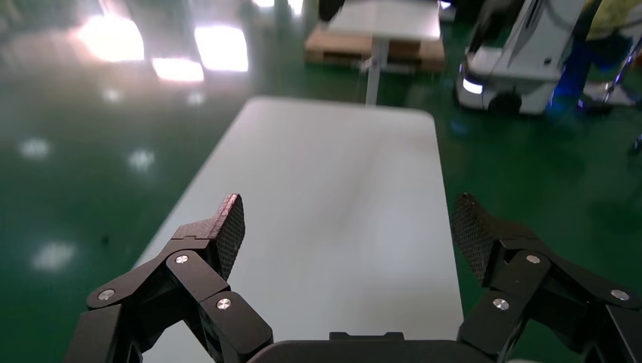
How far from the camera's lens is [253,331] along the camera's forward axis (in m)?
0.080

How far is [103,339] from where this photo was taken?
0.077 meters
